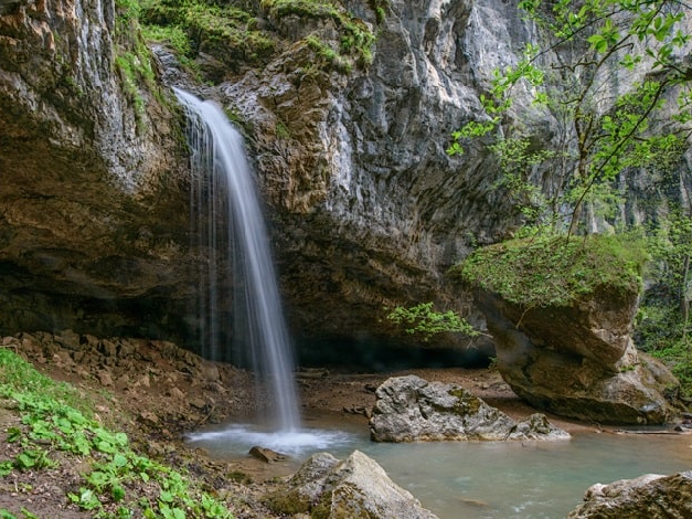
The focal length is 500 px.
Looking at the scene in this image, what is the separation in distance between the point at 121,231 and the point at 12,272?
3.44 m

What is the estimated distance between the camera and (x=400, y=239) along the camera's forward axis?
1548cm

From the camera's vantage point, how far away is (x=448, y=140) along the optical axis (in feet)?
49.9

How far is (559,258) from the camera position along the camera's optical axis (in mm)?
12203

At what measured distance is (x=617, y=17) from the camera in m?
26.0

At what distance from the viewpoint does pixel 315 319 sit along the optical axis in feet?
59.9

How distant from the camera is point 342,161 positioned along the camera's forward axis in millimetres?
12482

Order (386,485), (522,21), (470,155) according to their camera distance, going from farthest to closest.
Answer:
(522,21)
(470,155)
(386,485)

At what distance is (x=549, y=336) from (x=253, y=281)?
7864 millimetres

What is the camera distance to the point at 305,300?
16.7m

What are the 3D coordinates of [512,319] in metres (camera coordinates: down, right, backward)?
(1.64, 4.41, -14.56)

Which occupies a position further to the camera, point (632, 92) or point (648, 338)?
point (648, 338)

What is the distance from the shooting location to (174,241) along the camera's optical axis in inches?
467

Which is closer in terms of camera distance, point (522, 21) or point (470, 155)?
point (470, 155)

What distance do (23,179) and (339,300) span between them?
35.7 feet

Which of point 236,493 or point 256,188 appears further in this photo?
point 256,188

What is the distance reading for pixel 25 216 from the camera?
8.89 m

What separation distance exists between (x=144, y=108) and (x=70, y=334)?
23.7 feet

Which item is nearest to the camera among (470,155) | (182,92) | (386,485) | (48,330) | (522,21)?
(386,485)

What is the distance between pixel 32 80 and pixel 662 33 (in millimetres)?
6637

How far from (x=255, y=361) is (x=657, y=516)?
1404cm

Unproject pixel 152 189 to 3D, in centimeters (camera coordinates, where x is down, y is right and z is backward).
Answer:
(-140, -387, -955)

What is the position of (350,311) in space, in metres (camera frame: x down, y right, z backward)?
(1.85, 0.07, -17.96)
